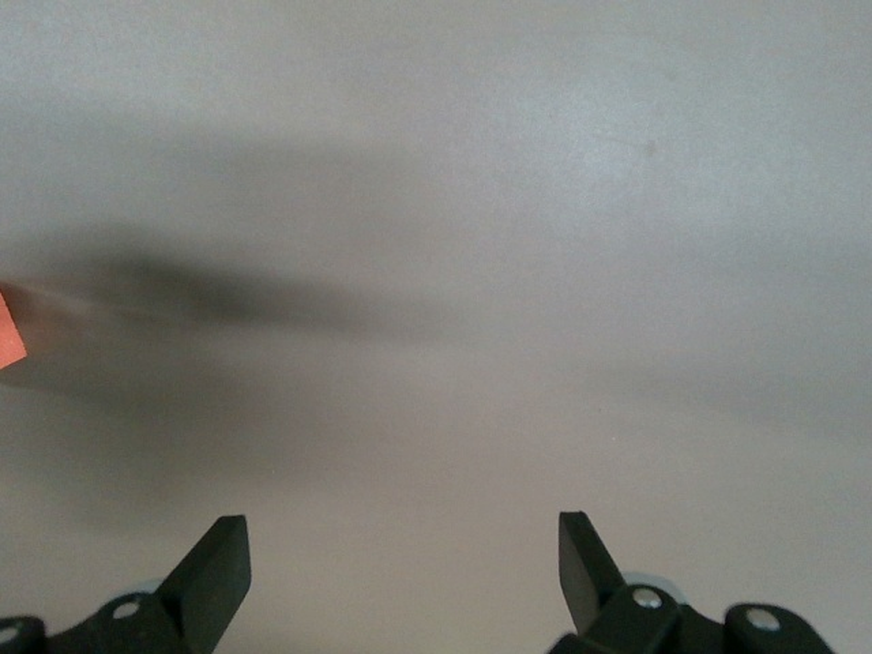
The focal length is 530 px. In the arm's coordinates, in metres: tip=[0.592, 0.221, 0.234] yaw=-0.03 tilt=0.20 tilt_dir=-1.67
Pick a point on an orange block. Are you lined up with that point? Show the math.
Orange block: at (14, 350)
Going straight down, the gripper lands at: (424, 312)
Error right in the picture ≈ -0.301 m
Error up in the picture ≈ -0.021 m
Picture right, in the arm's axes = (cos(yaw), sin(yaw)) = (cos(-0.03), sin(-0.03)) = (1.000, -0.030)
Picture up, in the arm's axes = (-sin(yaw), cos(yaw)) = (0.030, 1.000)
Move = error right × picture right + error up × picture up = -0.301 × (1.000, -0.030) + (-0.021) × (0.030, 1.000) = (-0.302, -0.012) m
Goal = tip + move = (0.592, 0.221) + (-0.302, -0.012) = (0.290, 0.209) m
Distance to move = √((-0.302)² + (-0.012)²) = 0.302 m
Lined up (within 0.02 m)? 0.302 ≥ 0.02, so no
